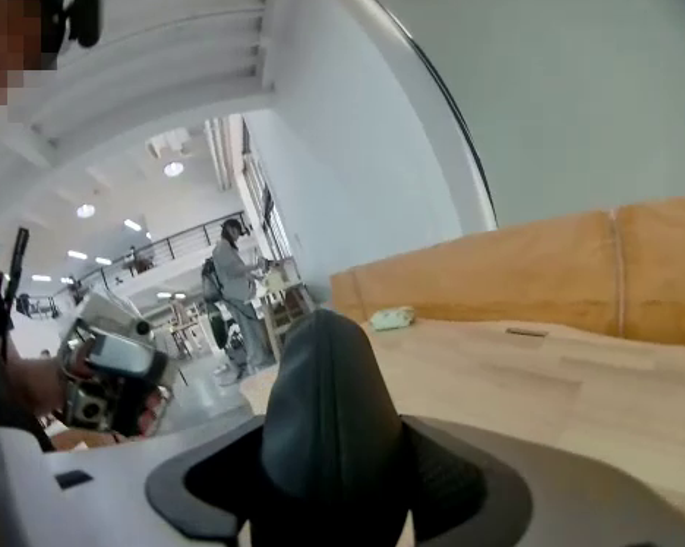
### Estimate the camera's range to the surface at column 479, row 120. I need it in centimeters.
~68 cm.

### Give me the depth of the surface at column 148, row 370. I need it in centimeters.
~16 cm.

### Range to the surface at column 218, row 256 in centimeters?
~179 cm.

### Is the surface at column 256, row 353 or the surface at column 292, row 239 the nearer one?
The surface at column 256, row 353.

